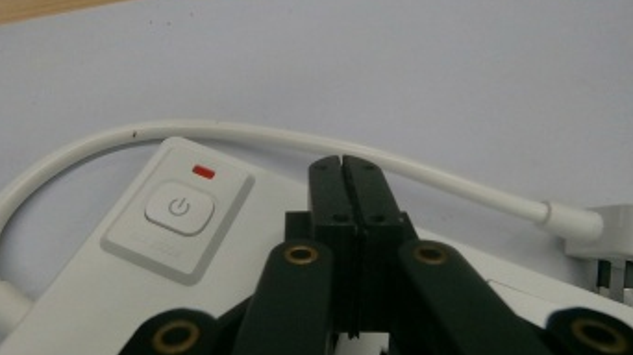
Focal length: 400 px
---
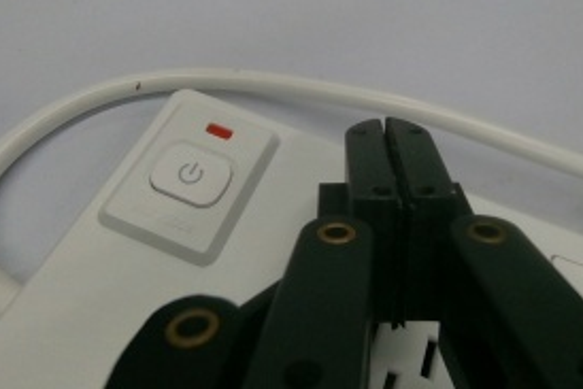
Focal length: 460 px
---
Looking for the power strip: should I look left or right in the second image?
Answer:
left
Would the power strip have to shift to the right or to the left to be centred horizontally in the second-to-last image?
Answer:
right
